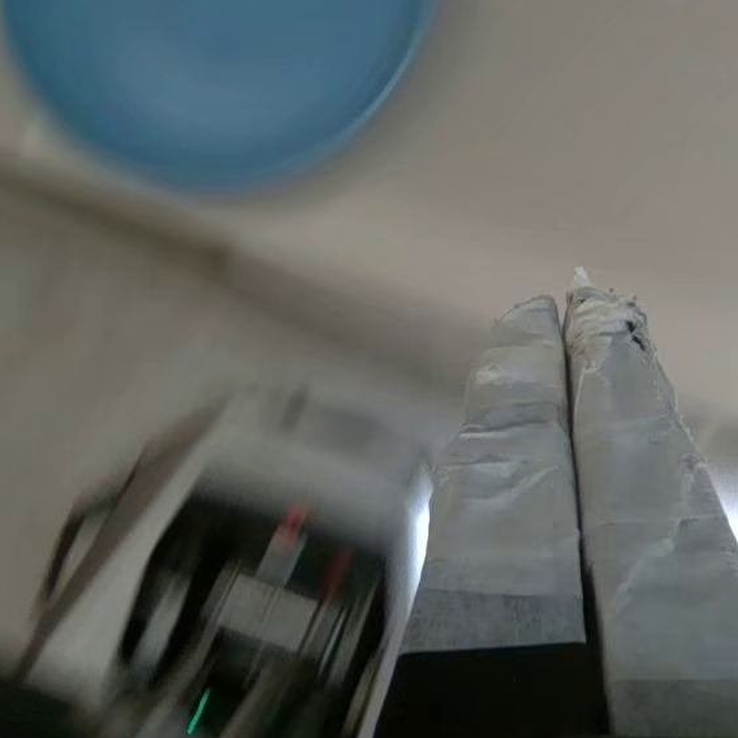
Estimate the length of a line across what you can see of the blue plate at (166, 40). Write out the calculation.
True span ≈ 18.2 cm
Edges: (8, 40), (422, 40)
Span in the image = 422 − 8 = 414 px
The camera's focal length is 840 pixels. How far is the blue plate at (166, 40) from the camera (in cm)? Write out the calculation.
Distance from the camera = focal length × true span / span in the image = 840 × 18.2 / 414 = 36.9 cm
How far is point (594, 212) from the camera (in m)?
0.356
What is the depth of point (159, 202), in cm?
37.1
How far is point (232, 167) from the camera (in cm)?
36.7
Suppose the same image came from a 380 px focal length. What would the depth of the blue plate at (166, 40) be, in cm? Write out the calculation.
Distance from the camera = focal length × true span / span in the image = 380 × 18.2 / 414 = 16.7 cm
